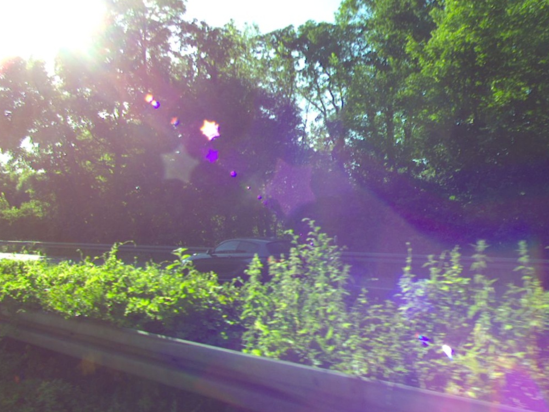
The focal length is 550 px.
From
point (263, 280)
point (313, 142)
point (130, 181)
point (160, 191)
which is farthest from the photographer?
point (160, 191)

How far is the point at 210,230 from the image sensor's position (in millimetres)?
26582

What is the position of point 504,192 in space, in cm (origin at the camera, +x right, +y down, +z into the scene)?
(728, -40, 1724)

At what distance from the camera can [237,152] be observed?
25747mm

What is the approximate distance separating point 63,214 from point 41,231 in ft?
14.1

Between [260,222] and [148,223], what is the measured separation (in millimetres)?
5814

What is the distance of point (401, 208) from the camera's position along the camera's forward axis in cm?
1896

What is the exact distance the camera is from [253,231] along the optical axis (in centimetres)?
2542

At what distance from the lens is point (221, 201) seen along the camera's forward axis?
25.9 m

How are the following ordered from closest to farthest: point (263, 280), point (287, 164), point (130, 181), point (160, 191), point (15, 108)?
point (263, 280)
point (287, 164)
point (130, 181)
point (160, 191)
point (15, 108)

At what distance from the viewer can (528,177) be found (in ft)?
56.2

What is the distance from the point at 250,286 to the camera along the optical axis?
14744mm

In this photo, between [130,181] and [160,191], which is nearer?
[130,181]

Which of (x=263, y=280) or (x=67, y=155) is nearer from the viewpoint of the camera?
(x=263, y=280)

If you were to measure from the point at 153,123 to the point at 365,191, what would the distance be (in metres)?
12.6

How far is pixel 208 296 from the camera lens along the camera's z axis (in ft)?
46.9

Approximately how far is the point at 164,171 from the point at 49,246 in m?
14.1

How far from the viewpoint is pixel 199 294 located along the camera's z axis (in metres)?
15.0

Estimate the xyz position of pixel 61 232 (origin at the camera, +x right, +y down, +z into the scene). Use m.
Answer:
(-15.45, 1.85, 39.88)

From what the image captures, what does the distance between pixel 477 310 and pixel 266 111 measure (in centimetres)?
1674

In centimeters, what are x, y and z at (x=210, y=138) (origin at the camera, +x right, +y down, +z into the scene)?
(-313, -323, 2710)

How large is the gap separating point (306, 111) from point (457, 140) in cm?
831

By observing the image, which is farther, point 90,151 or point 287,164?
point 90,151
